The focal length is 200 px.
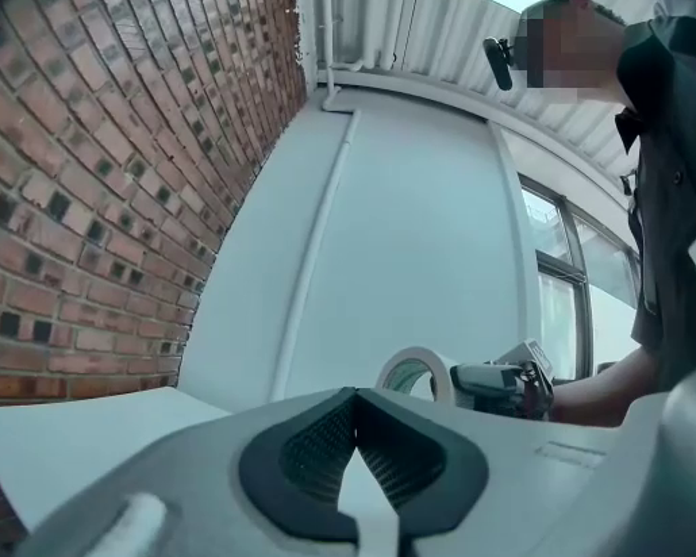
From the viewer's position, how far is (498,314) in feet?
2.261

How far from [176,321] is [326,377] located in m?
0.548

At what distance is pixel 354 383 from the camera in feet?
1.992

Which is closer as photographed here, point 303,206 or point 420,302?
point 420,302

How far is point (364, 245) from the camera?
76.6 cm

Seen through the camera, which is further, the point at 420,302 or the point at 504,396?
the point at 420,302

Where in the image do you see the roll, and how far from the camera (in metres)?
[412,369], 0.237 metres

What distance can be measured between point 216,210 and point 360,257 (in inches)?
22.54

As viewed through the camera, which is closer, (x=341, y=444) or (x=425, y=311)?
(x=341, y=444)

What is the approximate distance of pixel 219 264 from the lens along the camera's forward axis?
72.6cm

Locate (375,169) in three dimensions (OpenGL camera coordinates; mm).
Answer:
(126, 517, -900)

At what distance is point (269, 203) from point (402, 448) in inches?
36.45

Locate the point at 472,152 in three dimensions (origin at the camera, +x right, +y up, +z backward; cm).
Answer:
(73.7, 76.4, -99.9)

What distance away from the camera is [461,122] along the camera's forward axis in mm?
1115

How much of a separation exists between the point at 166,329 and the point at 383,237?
2.742ft

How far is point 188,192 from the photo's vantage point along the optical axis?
52.1cm

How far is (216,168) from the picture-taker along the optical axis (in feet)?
2.002

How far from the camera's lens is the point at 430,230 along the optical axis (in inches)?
31.38
